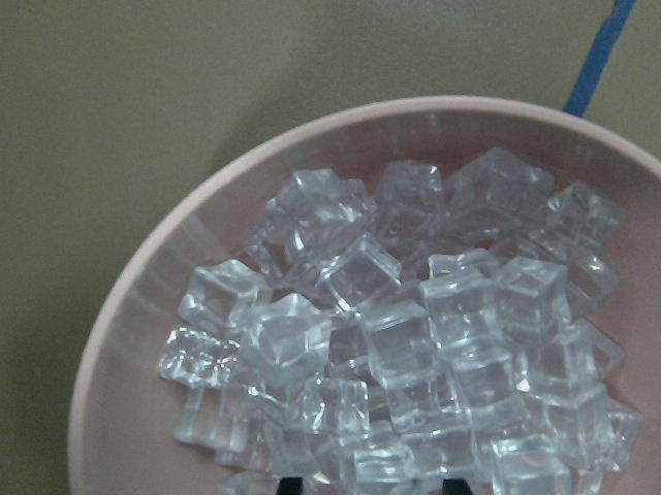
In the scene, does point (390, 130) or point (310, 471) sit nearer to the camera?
point (390, 130)

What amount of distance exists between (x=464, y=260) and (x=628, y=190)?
0.056 metres

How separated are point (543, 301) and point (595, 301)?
2.7cm

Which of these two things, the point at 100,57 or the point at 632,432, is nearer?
the point at 632,432

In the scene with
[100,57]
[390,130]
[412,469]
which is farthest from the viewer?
[100,57]

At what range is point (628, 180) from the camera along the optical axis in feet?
0.435

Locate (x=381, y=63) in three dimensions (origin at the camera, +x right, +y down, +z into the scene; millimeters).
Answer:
(22, -81, 211)

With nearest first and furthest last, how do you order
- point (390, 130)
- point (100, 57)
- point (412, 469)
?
point (390, 130) < point (412, 469) < point (100, 57)

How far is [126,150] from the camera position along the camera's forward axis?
0.210 meters

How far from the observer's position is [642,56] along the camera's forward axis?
0.707 feet

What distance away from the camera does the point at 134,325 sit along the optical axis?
0.138 m

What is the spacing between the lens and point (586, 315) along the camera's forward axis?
0.567 feet

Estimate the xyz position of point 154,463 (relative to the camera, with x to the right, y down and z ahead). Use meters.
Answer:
(-0.061, 0.075, 0.164)

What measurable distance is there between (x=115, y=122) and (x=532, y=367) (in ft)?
0.640

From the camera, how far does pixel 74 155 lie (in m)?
0.209

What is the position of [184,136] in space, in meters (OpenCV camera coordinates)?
(-0.065, -0.048, 0.211)

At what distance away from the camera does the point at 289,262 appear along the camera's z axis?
0.532 ft

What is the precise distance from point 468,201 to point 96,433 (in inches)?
5.23

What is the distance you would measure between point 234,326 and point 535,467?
10.6 centimetres

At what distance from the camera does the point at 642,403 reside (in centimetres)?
17.9

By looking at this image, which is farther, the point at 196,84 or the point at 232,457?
the point at 196,84

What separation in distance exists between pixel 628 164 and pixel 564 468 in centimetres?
9.2

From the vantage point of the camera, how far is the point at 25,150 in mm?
208
